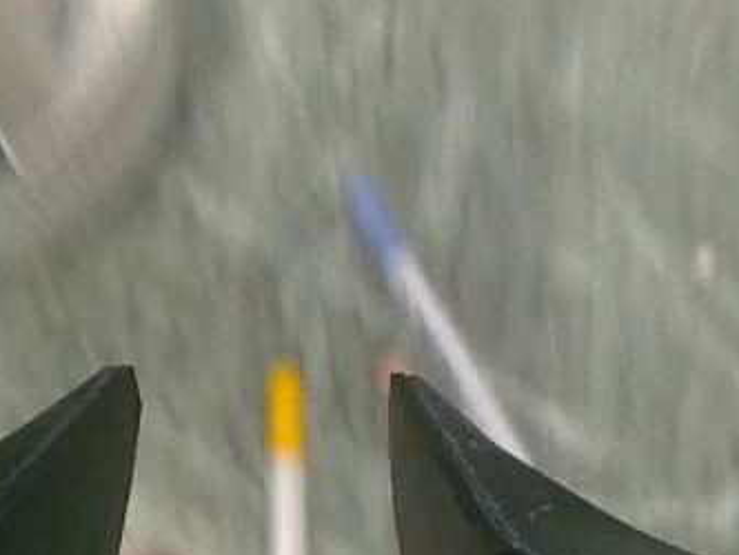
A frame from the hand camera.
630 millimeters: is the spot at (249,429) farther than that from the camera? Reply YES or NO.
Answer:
NO.
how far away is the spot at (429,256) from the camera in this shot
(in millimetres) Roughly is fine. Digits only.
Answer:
316
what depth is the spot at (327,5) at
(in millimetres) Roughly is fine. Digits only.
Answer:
332
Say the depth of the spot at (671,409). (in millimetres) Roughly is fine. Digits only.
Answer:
316
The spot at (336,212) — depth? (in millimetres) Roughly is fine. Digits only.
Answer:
315
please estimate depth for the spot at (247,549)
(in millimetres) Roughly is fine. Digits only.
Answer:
286
